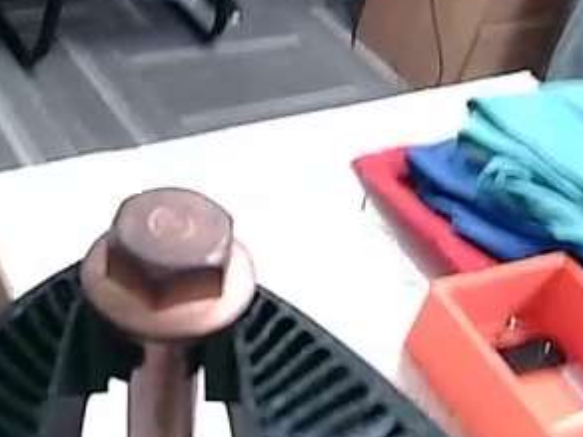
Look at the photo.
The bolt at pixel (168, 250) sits 0.12 meters from the camera.
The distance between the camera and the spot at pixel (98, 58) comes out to 1.78 meters.
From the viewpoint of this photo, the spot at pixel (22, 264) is 0.50 meters away.
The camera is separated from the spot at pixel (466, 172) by 0.61 meters.
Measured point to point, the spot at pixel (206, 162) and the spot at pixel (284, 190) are 0.06 meters apart.
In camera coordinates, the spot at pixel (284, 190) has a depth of 0.60 meters.
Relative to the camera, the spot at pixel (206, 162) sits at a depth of 0.60 meters.
